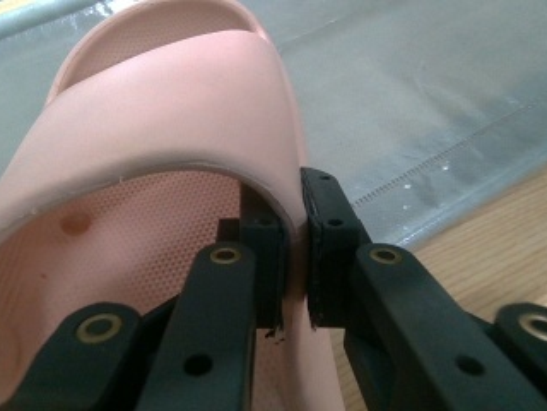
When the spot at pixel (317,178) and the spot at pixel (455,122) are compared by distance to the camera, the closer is the spot at pixel (317,178).
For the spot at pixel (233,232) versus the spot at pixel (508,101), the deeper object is the spot at pixel (508,101).
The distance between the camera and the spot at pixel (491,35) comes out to 21.6 cm.
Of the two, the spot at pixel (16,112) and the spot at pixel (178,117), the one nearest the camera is the spot at pixel (178,117).
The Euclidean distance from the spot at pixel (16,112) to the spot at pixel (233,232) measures 18.4 cm.
